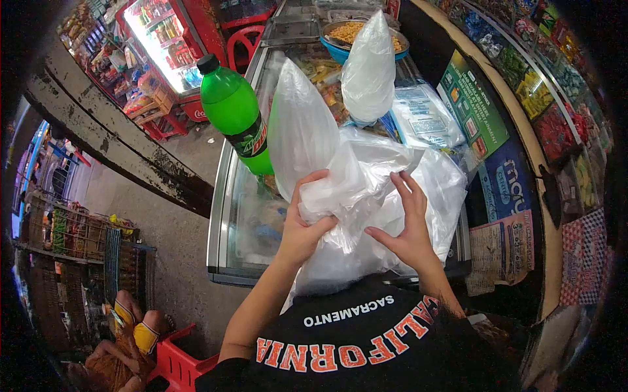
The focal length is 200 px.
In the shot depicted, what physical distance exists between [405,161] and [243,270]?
1.418ft

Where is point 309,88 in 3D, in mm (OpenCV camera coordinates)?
(-4, -117, 192)

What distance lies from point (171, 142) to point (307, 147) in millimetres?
2108

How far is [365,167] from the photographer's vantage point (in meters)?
0.266

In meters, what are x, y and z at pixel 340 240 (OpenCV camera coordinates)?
(0.034, 0.052, 0.250)

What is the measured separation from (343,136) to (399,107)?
19.6 cm

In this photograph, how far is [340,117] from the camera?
2.232ft

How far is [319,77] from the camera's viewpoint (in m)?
0.705

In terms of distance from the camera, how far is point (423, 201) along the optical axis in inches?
10.51

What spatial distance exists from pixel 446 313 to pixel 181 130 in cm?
229.8

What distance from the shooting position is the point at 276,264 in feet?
0.812

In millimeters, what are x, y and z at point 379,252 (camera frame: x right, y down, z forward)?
(97, 79, 278)

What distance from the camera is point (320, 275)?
251 millimetres

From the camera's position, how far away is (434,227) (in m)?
0.371

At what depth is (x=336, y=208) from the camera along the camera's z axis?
0.247 metres

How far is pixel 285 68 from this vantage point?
0.579 ft
